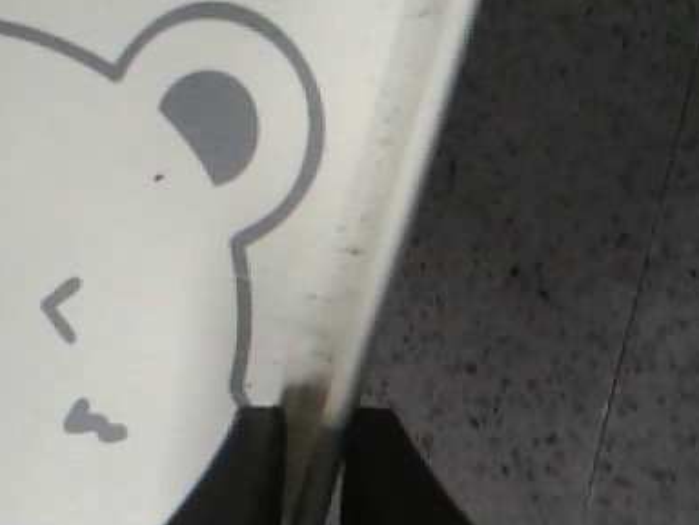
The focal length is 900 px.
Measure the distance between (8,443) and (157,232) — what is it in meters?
0.041

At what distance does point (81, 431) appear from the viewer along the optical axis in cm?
13.1

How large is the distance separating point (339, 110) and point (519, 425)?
131 mm

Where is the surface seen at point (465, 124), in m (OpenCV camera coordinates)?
(0.034, -0.040, 0.260)

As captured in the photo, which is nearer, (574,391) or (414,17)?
(414,17)

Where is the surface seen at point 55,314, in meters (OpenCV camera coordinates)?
(-0.044, 0.008, 0.132)

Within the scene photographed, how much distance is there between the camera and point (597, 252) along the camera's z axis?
22.5cm

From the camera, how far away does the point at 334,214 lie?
0.396ft

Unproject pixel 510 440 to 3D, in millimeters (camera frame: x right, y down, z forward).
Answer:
(41, 45, 228)

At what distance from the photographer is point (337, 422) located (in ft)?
0.363

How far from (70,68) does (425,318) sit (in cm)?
12.9

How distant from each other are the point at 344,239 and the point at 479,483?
12.9 cm

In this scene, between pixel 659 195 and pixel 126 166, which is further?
pixel 659 195

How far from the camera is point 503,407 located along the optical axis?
0.229 meters

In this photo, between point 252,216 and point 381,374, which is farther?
point 381,374

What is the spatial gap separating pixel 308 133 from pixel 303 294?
22 millimetres

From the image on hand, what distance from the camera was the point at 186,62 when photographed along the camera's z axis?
0.410 feet

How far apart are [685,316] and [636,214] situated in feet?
0.089

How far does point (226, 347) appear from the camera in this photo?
0.124 meters

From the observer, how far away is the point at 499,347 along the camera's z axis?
229 millimetres

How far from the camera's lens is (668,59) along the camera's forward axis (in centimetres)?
23.2
